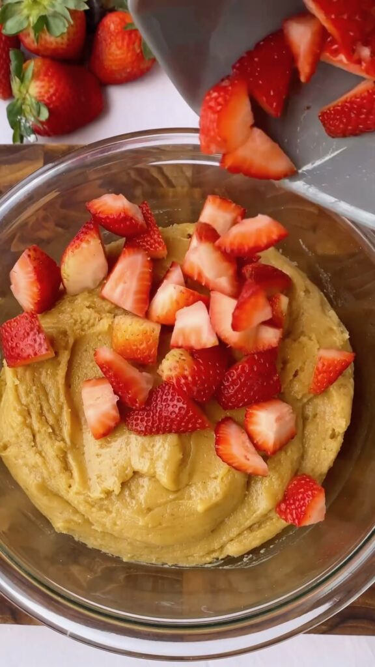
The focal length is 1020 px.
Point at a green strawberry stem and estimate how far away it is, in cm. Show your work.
Position in the image: (23, 101)
Endpoints: (17, 49), (28, 141)
Size in the image = √((28 − 17)² + (141 − 49)²) = 93 px
Actual size ≈ 4.5 cm
Depth = focal length × actual size ÷ size in the image = 1020 × 4.5 ÷ 93 = 49.4 cm
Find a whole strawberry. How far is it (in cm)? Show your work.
Position in the image: (51, 98)
Endpoints: (14, 96), (103, 99)
Size in the image = √((103 − 14)² + (99 − 96)²) = 89 px
Actual size ≈ 4.3 cm
Depth = focal length × actual size ÷ size in the image = 1020 × 4.3 ÷ 89 = 49.3 cm
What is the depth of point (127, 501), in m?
0.441
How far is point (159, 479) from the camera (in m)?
0.435
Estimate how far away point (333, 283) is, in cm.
48.3
